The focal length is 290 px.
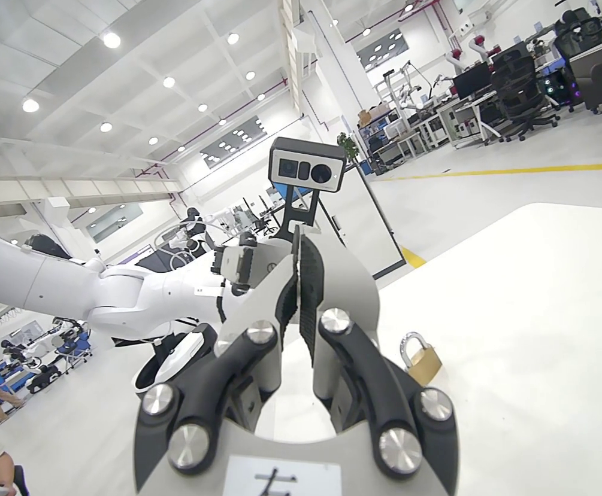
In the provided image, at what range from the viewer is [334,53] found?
5.065 meters

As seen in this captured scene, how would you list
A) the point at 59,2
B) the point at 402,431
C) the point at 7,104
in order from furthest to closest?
the point at 7,104, the point at 59,2, the point at 402,431

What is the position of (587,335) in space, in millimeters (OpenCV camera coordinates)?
(281, 85, 273)

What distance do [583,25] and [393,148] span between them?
11.475 feet

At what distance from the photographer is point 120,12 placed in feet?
9.549

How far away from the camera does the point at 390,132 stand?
19.562 feet

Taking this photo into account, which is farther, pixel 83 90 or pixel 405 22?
pixel 405 22

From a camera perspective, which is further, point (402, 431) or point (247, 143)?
point (247, 143)

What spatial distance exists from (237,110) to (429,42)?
443.5cm

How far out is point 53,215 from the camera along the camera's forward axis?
4583 millimetres

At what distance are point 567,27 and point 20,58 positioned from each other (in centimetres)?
591.9

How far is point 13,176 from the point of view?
4.182m

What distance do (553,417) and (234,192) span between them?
659.5 centimetres

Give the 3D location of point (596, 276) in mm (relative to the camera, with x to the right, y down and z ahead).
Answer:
(344, 32, 326)

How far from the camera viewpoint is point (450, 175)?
4.007 metres

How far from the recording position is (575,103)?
143.46 inches

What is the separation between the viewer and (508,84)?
12.482 ft

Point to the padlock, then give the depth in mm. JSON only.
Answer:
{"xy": [421, 361], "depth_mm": 333}

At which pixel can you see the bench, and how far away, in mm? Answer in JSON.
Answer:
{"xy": [556, 311], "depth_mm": 319}
